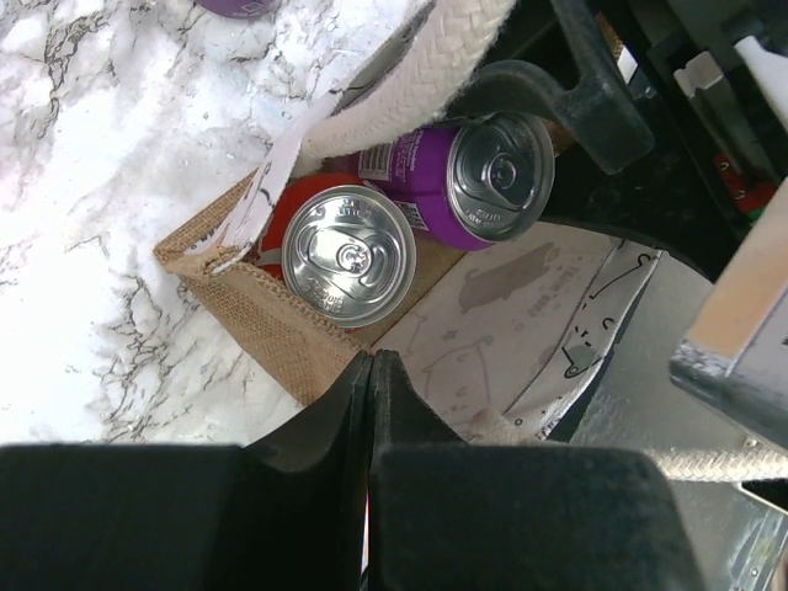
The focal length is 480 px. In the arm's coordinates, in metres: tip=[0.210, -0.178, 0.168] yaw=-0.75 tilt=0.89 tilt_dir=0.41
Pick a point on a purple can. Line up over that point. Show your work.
Purple can: pixel (472, 185)
Spot straight below the gripper: (270, 314)
Gap right in the image ≈ 0.048 m
Gap up in the image ≈ 0.058 m
Image right, in the arm's axes = (cos(yaw), sin(yaw)) = (cos(-0.75), sin(-0.75)) = (0.732, -0.682)
Image up, in the arm's axes = (-sin(yaw), cos(yaw)) = (0.682, 0.732)
Move = gap right × image right + gap up × image up = 0.048 × (0.732, -0.682) + 0.058 × (0.682, 0.732) = (0.075, 0.010) m
Target = tip + move = (0.210, -0.178) + (0.075, 0.010) = (0.285, -0.168) m
Distance to move = √(0.075² + 0.010²) = 0.076 m
Lined up before the move (within 0.02 m)? 0.076 ≥ 0.02, so no
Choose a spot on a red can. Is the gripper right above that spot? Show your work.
Red can: pixel (266, 257)
Spot straight below the gripper: (270, 314)
Gap right in the image ≈ -0.024 m
Gap up in the image ≈ 0.033 m
Image right, in the arm's axes = (cos(yaw), sin(yaw)) = (cos(-0.75), sin(-0.75)) = (0.732, -0.682)
Image up, in the arm's axes = (-sin(yaw), cos(yaw)) = (0.682, 0.732)
Move = gap right × image right + gap up × image up = -0.024 × (0.732, -0.682) + 0.033 × (0.682, 0.732) = (0.005, 0.041) m
Target = tip + move = (0.210, -0.178) + (0.005, 0.041) = (0.215, -0.137) m
Distance to move = √(0.005² + 0.041²) = 0.041 m
Lined up (within 0.02 m)? 0.041 ≥ 0.02, so no
